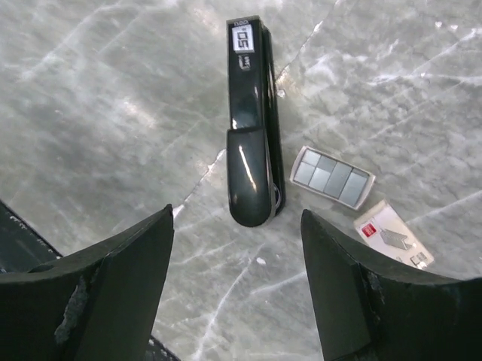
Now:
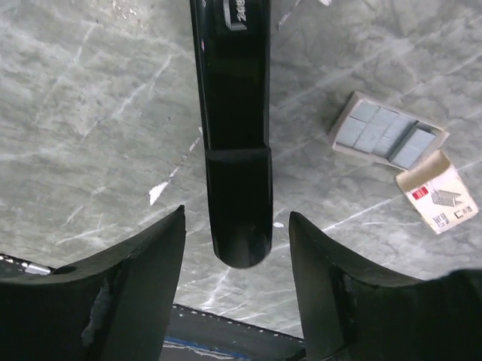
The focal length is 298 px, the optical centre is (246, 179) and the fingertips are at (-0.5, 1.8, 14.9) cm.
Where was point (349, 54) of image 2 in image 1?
[299, 124]
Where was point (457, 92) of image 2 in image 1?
[381, 153]
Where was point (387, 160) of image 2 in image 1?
[336, 198]
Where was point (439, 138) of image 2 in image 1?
[369, 179]
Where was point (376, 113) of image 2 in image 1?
[320, 160]
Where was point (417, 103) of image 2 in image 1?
[353, 159]
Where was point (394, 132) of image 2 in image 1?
[337, 176]
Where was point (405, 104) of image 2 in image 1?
[345, 159]
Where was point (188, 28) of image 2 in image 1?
[210, 106]
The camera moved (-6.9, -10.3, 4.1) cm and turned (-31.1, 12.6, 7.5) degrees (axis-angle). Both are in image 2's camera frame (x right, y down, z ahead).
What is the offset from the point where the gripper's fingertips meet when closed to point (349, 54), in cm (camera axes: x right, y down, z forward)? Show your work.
Match in image 1: (299, 124)
Lens distortion: small
With the camera's turn undone = (299, 124) rotated by (31.1, -12.6, -7.5) degrees = (214, -87)
Disparity in y = -87 - 54 = -141 px
Pixels from centre = -87 - 179 = -266 px
Depth = (focal length × move down - pixels from centre × move ahead) / disparity = (298 × (-10.3) - (-266) × 4.1) / (-141) = (-3069.4 - (-1090.6)) / (-141) = -1978.8 / (-141) = 14.0 cm
Right of the camera = (x - centre x) × depth / focal length = (349 - 246) × 14.0 / 298 = 4.8 cm
Down from the camera = (y - centre y) × depth / focal length = (54 - 179) × 14.0 / 298 = -5.9 cm
From the fingertips = (right, down, depth) - fingertips = (4.8, -5.9, 14.0) - (-0.5, 1.8, 14.9) = (5.3, -7.7, -0.9) cm
Between the fingers? no
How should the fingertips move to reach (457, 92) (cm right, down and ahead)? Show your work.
Match in image 1: (381, 153)
Lens distortion: small
With the camera's turn undone = (381, 153) rotated by (31.1, -12.6, -7.5) degrees = (312, -46)
Disparity in x = 312 - 457 = -145 px
Pixels from centre = 312 - 246 = 66 px
Depth = (focal length × move right - pixels from centre × move ahead) / disparity = (298 × (-6.9) - 66 × 4.1) / (-145) = (-2056.2 - 270.6) / (-145) = -2326.8 / (-145) = 16.0 cm
Right of the camera ≈ 11.5 cm
Down from the camera ≈ -4.7 cm
From the fingertips = (right, down, depth) - fingertips = (11.5, -4.7, 16.0) - (-0.5, 1.8, 14.9) = (12.0, -6.5, 1.1) cm
Between the fingers? no
